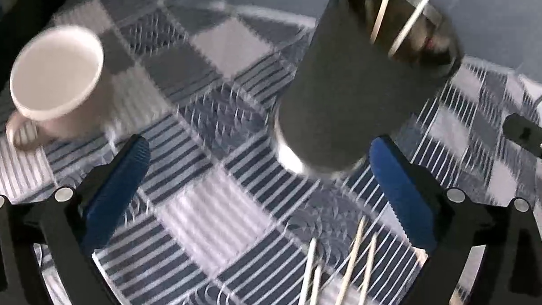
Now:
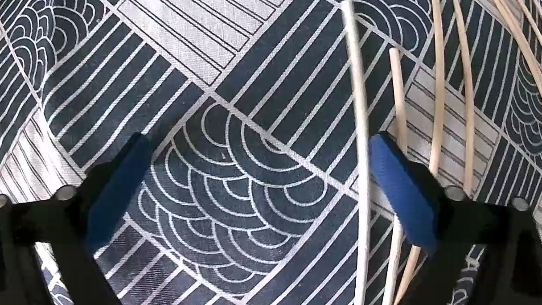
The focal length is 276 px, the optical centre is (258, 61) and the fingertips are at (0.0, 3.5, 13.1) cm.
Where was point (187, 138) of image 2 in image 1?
[196, 297]
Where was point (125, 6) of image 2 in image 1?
[162, 212]
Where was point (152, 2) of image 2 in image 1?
[181, 215]
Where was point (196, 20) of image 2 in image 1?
[209, 234]
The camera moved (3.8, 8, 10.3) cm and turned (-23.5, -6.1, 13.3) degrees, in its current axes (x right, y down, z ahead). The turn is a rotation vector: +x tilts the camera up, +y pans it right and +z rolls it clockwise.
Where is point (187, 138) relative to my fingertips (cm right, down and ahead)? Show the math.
In image 1: (196, 297)
Lens distortion: noticeable, but triangulation still works here
Corrected for the turn = (196, 297) rotated by (23.5, 6.1, -13.3) degrees = (268, 148)
Parallax in x = 268 - 187 = 81 px
Pixels from centre = 268 - 258 = 10 px
Depth = (focal length × move right - pixels from centre × move ahead) / parallax = (276 × 3.8 - 10 × 10.3) / 81 = (1048.8 - 103) / 81 = 945.8 / 81 = 11.7 cm
Right of the camera ≈ -3.2 cm
Down from the camera ≈ 3.5 cm
From the fingertips = (right, down, depth) - fingertips = (-3.2, 3.5, 11.7) - (0.0, 3.5, 13.1) = (-3.2, 0.0, -1.4) cm
Between the fingers? maybe
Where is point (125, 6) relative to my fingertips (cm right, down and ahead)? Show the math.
In image 1: (162, 212)
Lens distortion: noticeable, but triangulation still works here
Corrected for the turn = (162, 212) rotated by (23.5, 6.1, -13.3) degrees = (223, 97)
Parallax in x = 223 - 125 = 98 px
Pixels from centre = 223 - 258 = -35 px
Depth = (focal length × move right - pixels from centre × move ahead) / parallax = (276 × 3.8 - (-35) × 10.3) / 98 = (1048.8 - (-360.5)) / 98 = 1409.3 / 98 = 14.4 cm
Right of the camera ≈ -7.6 cm
Down from the camera ≈ -3.2 cm
From the fingertips = (right, down, depth) - fingertips = (-7.6, -3.2, 14.4) - (0.0, 3.5, 13.1) = (-7.6, -6.7, 1.3) cm
Between the fingers? no
